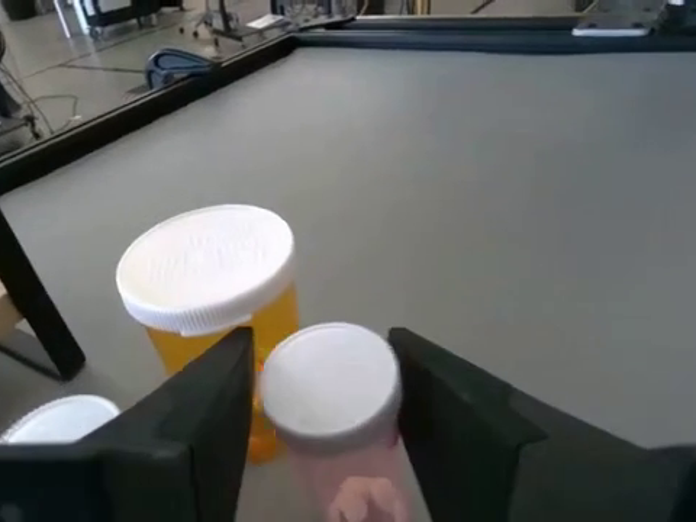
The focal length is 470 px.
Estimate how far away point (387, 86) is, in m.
0.398
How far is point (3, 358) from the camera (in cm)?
19.5
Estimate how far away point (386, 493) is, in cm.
9.1
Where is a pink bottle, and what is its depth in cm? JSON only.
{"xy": [328, 377], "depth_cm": 8.4}
